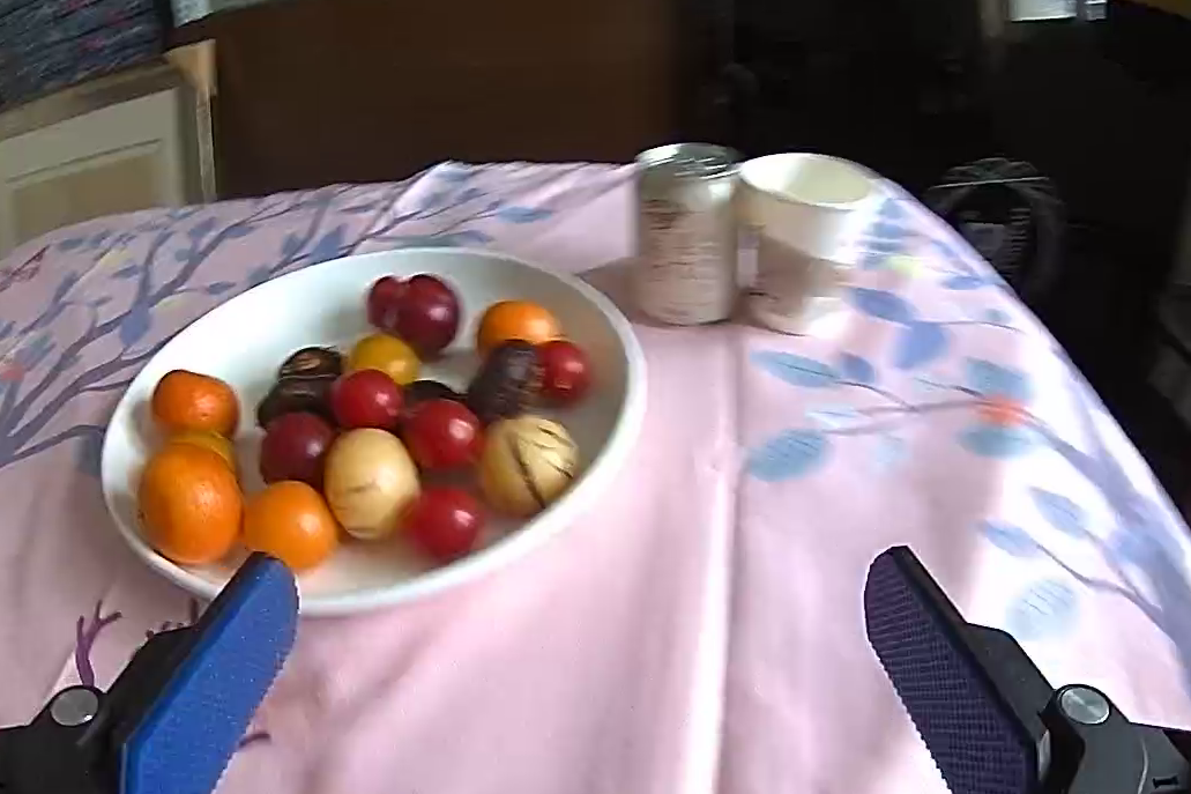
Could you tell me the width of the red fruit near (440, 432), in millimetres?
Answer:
30 mm
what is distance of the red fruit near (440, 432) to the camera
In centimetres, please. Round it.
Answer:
The depth is 26 cm.
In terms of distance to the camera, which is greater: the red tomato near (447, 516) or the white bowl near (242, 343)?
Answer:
Farther: the white bowl
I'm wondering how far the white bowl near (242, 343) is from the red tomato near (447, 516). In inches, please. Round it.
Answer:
Roughly 8 in.
